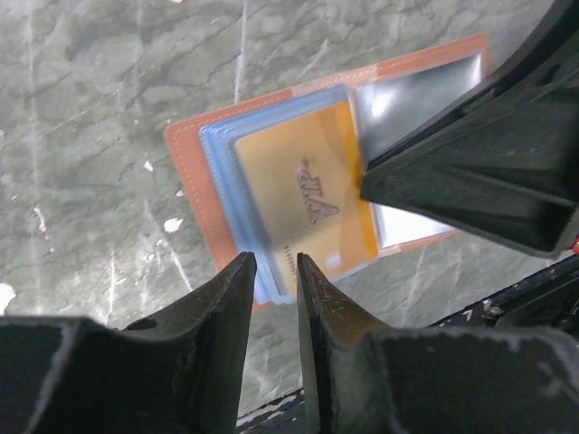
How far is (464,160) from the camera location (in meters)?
0.141

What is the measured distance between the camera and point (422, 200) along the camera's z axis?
0.156 m

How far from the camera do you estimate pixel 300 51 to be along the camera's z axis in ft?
0.516

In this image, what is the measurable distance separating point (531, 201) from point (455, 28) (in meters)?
0.099

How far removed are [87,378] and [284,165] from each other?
0.133 metres

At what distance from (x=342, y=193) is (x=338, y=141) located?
1.01 inches

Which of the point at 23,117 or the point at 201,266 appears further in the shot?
the point at 201,266

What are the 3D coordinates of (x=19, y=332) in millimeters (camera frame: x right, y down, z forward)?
(-23, 10, 30)

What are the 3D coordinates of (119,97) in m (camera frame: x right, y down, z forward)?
(-0.067, -0.049, 0.140)

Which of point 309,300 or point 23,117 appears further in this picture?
point 23,117

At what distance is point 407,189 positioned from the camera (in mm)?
155

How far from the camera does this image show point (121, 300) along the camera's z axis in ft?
0.552

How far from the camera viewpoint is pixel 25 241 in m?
0.146

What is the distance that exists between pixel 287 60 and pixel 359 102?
0.042 meters

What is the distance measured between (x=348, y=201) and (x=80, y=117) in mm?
122

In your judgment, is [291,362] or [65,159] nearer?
[65,159]

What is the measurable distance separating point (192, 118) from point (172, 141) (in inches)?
0.51

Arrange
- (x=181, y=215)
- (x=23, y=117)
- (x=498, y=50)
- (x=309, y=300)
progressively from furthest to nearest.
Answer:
(x=498, y=50) → (x=181, y=215) → (x=23, y=117) → (x=309, y=300)

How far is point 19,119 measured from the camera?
13.1cm

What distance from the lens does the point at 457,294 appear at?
9.79 inches

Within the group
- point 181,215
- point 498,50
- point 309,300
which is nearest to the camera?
point 309,300

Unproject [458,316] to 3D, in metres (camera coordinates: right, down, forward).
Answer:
(0.123, 0.070, 0.256)

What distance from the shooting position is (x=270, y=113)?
6.02 inches
